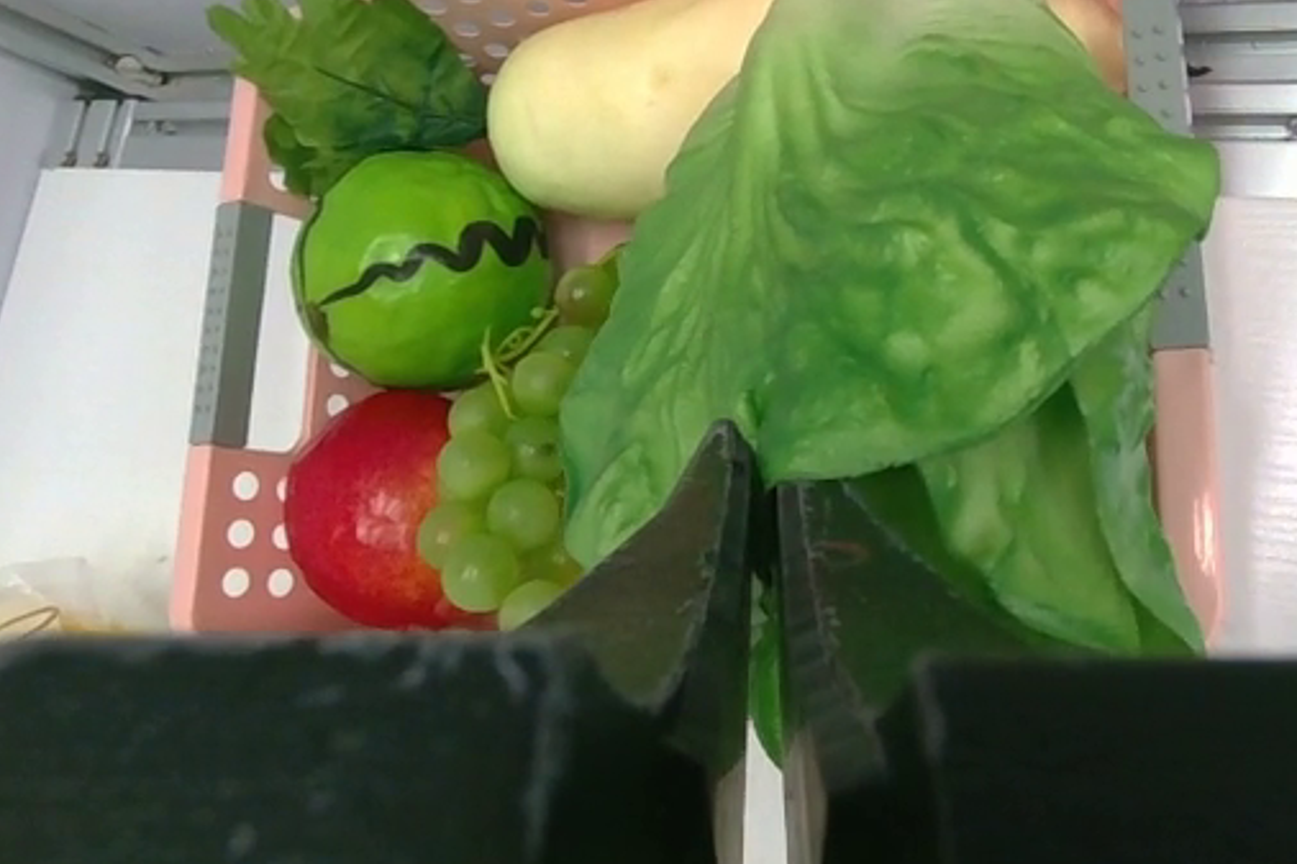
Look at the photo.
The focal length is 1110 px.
Query: Turn this picture through a half turn: is the red apple then on the left or right of it? Answer in JSON.
Result: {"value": "right"}
Query: From the camera's perspective, is 'to the left of the white radish' a wrong description of where the red apple is? Answer in JSON.
Result: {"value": "no"}
Query: Suppose the frame gets spun around a half turn. Would the white radish then be to the right or left of the green round fruit at x=419, y=265? Answer in JSON.
Result: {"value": "left"}
Query: If a horizontal line sweeps down the photo from its top edge, which would it touch first, the white radish or the red apple? Answer in JSON.
Result: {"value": "the white radish"}
